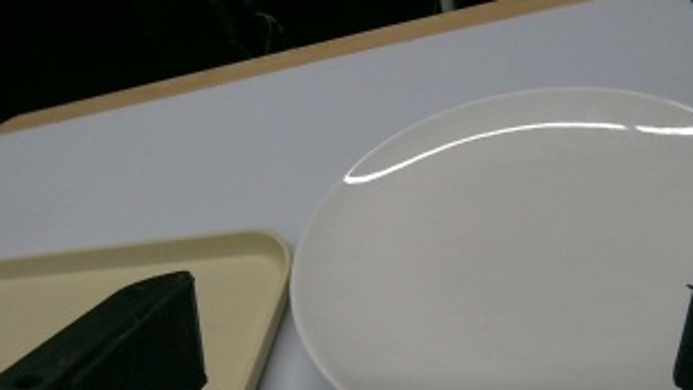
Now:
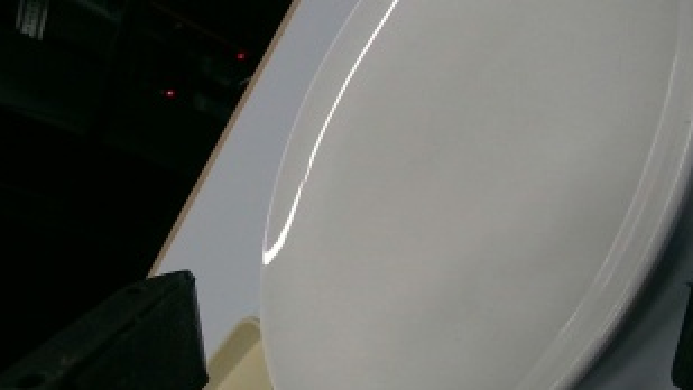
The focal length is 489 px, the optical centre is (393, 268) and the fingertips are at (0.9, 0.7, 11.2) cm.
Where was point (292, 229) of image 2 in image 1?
[386, 179]
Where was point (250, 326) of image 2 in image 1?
[268, 237]
